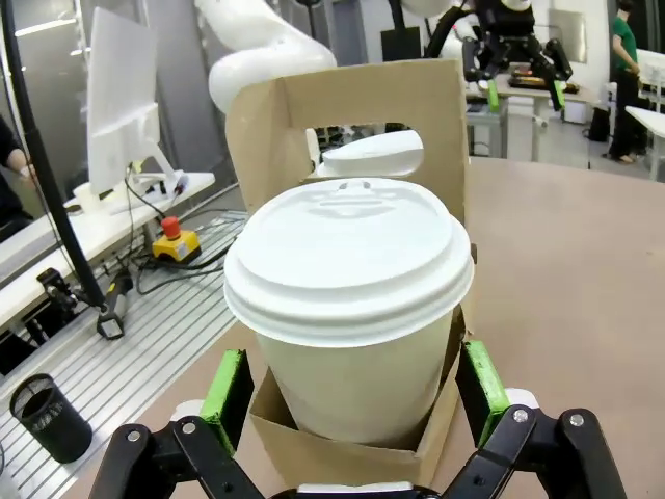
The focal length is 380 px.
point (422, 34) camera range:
2326 millimetres.
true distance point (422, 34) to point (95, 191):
2504 millimetres.
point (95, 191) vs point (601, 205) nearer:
Point (601, 205).
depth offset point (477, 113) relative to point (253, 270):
1701 millimetres.
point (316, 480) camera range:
178 millimetres.
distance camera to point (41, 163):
365 millimetres.
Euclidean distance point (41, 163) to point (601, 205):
795 millimetres.
